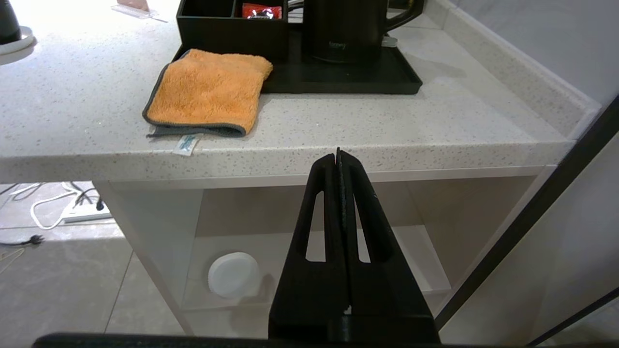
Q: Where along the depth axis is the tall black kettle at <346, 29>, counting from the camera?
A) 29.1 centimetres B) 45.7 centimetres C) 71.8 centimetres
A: B)
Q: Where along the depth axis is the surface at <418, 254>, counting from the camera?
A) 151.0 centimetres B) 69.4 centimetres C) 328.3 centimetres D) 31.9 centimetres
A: B)
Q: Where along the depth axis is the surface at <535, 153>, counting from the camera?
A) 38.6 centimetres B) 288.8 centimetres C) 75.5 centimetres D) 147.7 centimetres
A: A)
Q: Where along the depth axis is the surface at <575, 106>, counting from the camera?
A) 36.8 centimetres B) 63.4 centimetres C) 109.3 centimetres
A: A)
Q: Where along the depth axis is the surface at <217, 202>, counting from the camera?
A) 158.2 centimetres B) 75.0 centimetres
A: B)
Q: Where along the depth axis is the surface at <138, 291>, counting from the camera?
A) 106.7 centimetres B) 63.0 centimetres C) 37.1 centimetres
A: A)
